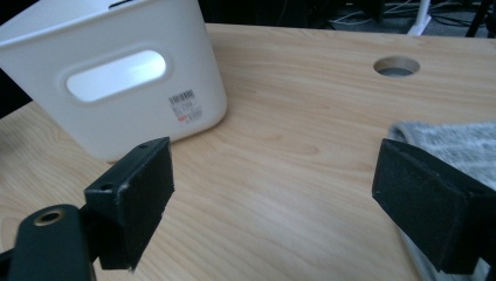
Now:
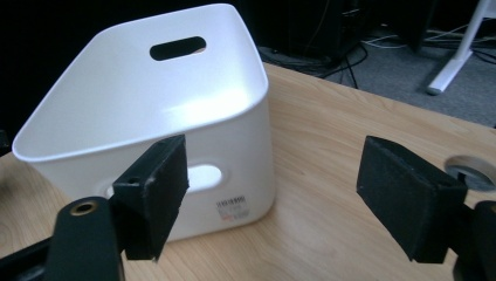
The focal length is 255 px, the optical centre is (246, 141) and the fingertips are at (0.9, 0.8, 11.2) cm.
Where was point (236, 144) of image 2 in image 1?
[171, 27]
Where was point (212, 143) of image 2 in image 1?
[148, 25]
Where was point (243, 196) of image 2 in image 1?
[192, 90]
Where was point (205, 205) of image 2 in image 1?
[158, 101]
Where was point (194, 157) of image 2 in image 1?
[134, 43]
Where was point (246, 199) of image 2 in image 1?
[195, 94]
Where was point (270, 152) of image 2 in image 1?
[209, 46]
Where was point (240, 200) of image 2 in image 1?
[189, 96]
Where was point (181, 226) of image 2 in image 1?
[143, 129]
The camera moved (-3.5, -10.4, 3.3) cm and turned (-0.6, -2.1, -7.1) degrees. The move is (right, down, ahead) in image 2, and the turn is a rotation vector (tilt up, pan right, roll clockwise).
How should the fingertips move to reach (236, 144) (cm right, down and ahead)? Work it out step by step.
In image 1: (171, 27)
Lens distortion: small
With the camera's turn undone = (171, 27) rotated by (0.6, 2.1, 7.1) degrees = (195, 17)
Shift in y = 17 - 144 = -127 px
Pixels from centre = 17 - 141 = -124 px
Depth = (focal length * move down - pixels from centre * move ahead) / shift = (255 * (-10.4) - (-124) * 3.3) / (-127) = (-2652 - (-409.2)) / (-127) = -2242.8 / (-127) = 17.7 cm
Right of the camera = (x - centre x) * depth / focal length = (236 - 246) * 17.7 / 255 = -0.7 cm
Down from the camera = (y - centre y) * depth / focal length = (144 - 141) * 17.7 / 255 = 0.2 cm
Offset = (right, down, depth) - fingertips = (-0.7, 0.2, 17.7) - (0.9, 0.8, 11.2) = (-1.6, -0.6, 6.5) cm
Between the fingers? no
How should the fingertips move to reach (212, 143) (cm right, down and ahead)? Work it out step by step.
In image 1: (148, 25)
Lens distortion: small
With the camera's turn undone = (148, 25) rotated by (0.6, 2.1, 7.1) degrees = (173, 13)
Shift in y = 13 - 143 = -130 px
Pixels from centre = 13 - 141 = -128 px
Depth = (focal length * move down - pixels from centre * move ahead) / shift = (255 * (-10.4) - (-128) * 3.3) / (-130) = (-2652 - (-422.4)) / (-130) = -2229.6 / (-130) = 17.2 cm
Right of the camera = (x - centre x) * depth / focal length = (212 - 246) * 17.2 / 255 = -2.3 cm
Down from the camera = (y - centre y) * depth / focal length = (143 - 141) * 17.2 / 255 = 0.1 cm
Offset = (right, down, depth) - fingertips = (-2.3, 0.1, 17.2) - (0.9, 0.8, 11.2) = (-3.2, -0.7, 6.0) cm
Between the fingers? no
